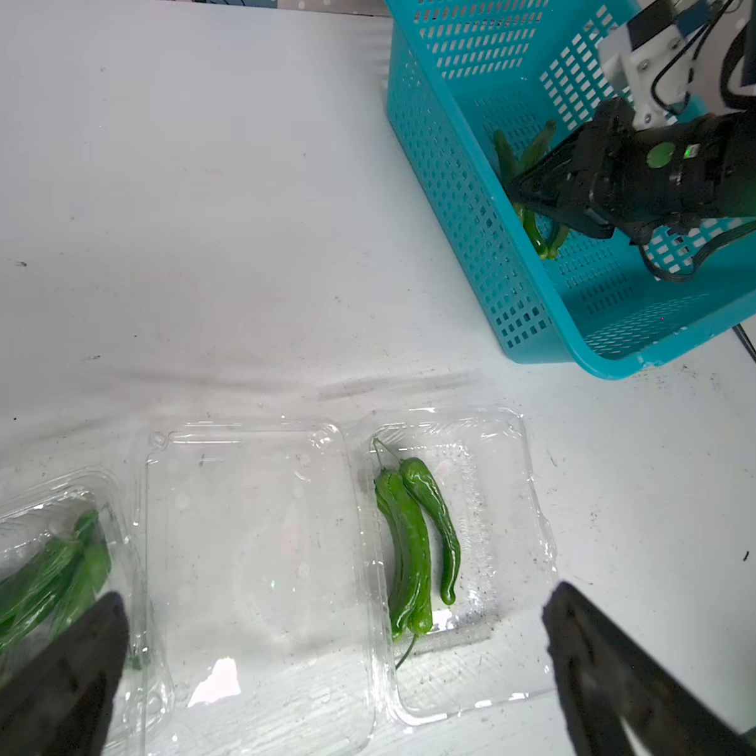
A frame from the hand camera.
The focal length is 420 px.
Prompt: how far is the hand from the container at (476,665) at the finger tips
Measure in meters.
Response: approximately 0.287 m

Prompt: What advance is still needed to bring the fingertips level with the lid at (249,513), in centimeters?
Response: approximately 16.7 cm

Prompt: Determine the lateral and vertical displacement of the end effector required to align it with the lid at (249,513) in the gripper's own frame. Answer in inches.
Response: 2.2 in left, then 5.3 in down

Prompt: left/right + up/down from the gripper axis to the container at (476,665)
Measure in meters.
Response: 0.109 m right, then 0.234 m down

